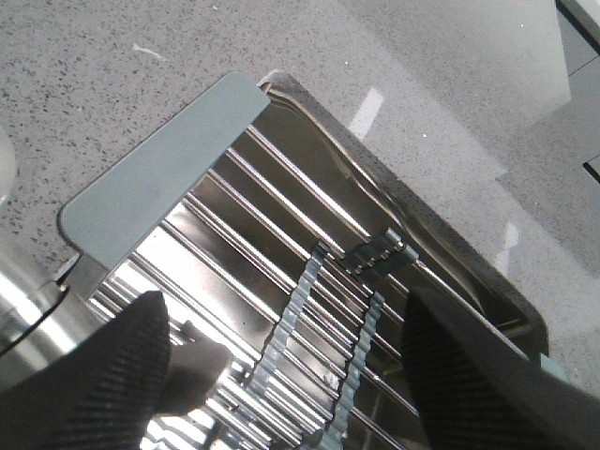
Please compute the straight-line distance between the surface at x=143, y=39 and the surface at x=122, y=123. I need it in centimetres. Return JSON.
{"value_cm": 8.2}
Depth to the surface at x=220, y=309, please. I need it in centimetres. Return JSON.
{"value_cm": 32.6}
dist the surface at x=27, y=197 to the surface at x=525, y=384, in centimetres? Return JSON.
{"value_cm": 23.0}
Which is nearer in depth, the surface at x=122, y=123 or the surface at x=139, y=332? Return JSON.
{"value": "surface at x=139, y=332"}
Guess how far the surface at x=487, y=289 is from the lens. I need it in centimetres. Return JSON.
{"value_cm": 45.3}
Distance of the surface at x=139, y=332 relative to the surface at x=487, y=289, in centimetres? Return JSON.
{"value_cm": 42.6}
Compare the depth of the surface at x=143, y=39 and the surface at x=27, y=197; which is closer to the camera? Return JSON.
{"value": "surface at x=27, y=197"}
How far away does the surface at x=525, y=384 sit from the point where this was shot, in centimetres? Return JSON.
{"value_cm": 7.5}
